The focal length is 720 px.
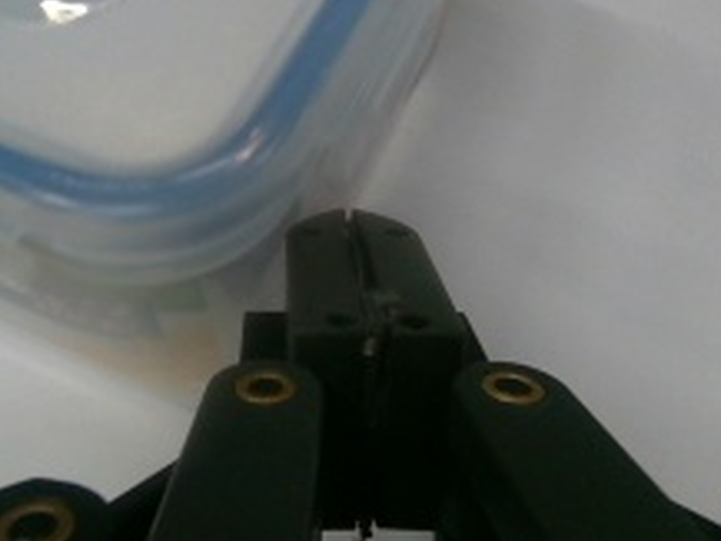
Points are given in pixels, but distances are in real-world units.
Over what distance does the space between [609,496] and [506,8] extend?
0.488 feet

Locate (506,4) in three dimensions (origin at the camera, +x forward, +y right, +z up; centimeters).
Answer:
(18.3, 3.6, 6.7)

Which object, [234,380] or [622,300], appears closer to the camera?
[234,380]

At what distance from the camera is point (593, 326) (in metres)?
0.139

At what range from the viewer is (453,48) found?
0.175 metres

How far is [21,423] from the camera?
122 millimetres

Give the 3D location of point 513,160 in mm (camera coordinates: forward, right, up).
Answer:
(158, 32, 23)

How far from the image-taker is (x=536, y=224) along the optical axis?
0.150 meters

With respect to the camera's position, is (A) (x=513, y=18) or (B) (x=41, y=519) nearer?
(B) (x=41, y=519)

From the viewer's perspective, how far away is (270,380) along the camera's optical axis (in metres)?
0.073

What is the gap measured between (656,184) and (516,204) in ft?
0.098

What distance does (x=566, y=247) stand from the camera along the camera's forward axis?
14.8cm

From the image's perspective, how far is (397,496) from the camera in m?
0.081

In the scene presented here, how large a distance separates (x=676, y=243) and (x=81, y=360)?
0.383 ft

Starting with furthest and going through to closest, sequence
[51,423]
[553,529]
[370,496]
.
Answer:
1. [51,423]
2. [370,496]
3. [553,529]

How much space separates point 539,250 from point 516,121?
0.111ft

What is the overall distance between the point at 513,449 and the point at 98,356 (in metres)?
0.083

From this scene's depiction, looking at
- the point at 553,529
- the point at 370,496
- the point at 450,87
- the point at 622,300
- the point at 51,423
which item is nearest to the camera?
the point at 553,529

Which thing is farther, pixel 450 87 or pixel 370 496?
pixel 450 87

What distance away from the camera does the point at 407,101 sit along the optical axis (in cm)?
16.3

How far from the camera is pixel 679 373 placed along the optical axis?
13.6 centimetres

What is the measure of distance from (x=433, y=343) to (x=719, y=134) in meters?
0.118

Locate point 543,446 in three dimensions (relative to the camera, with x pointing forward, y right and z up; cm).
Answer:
(6.6, 1.6, -1.5)
